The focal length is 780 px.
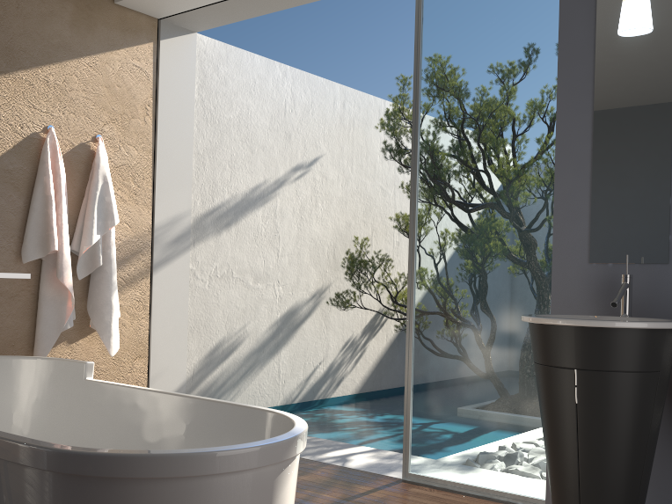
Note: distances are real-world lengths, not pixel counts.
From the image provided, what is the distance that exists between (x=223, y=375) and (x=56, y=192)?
2055 millimetres

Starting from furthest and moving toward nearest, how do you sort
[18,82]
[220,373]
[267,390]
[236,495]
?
[267,390] > [220,373] > [18,82] > [236,495]

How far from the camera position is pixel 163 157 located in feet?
19.3

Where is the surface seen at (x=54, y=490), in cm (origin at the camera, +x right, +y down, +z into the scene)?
(-73, 62, 203)

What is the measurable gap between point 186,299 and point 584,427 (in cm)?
378

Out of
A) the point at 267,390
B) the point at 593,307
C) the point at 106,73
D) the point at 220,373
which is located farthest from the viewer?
the point at 267,390

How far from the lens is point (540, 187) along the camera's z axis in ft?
12.7

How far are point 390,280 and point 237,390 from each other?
6.04ft

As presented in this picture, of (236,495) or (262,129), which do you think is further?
(262,129)

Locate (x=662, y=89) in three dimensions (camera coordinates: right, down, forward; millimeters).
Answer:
(1439, -716, 3410)

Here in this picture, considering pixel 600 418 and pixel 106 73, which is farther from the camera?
pixel 106 73

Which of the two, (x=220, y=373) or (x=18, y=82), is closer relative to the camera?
(x=18, y=82)

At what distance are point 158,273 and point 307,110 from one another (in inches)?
87.5

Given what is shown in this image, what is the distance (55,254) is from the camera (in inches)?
201

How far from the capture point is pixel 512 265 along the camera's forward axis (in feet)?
13.0

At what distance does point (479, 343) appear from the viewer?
405 cm

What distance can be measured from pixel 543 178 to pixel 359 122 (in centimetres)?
405

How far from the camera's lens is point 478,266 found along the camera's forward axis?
13.4 ft

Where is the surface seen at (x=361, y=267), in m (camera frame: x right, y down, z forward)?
(0.24, 0.15, 7.08)

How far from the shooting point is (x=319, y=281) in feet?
23.8

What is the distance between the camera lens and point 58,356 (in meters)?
5.20

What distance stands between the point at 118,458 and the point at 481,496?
98.7 inches

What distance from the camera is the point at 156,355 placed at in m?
5.81
